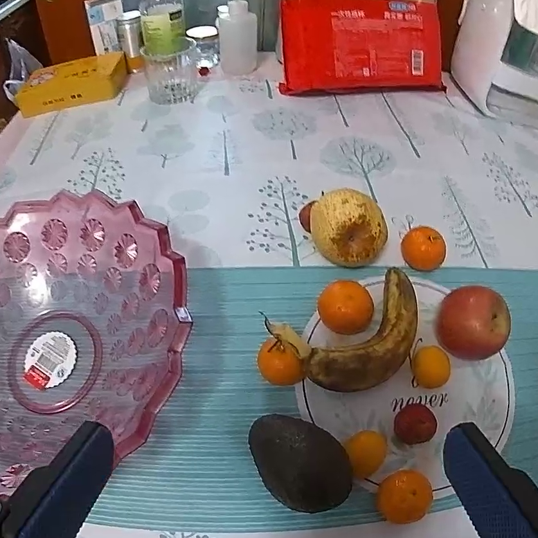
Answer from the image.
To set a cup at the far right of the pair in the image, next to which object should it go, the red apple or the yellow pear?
The red apple.
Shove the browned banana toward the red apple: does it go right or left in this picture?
Right.
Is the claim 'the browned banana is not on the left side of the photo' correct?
Yes.
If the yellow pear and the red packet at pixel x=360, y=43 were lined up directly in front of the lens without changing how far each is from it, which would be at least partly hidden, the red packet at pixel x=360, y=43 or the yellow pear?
The red packet.
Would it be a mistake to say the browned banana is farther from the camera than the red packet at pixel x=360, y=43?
Yes.
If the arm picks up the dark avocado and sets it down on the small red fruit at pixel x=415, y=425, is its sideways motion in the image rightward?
Yes.
